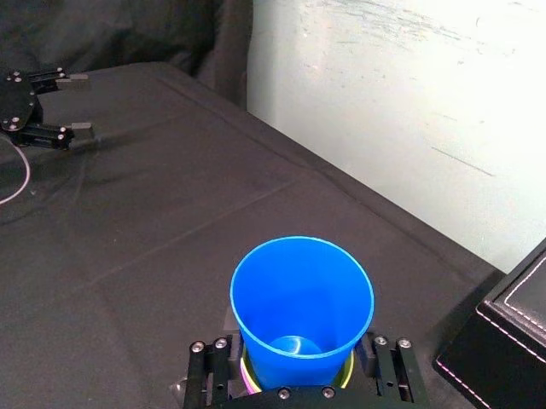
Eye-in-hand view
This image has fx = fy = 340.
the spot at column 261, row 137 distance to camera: 21.8 in
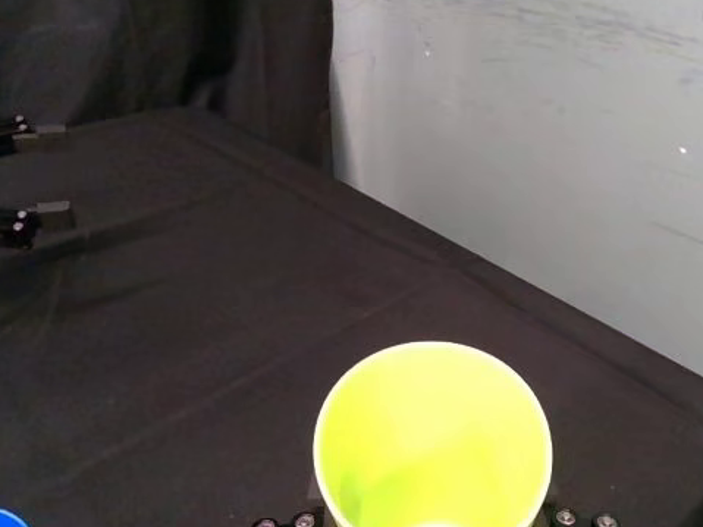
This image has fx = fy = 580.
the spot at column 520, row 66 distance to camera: 28.3 in
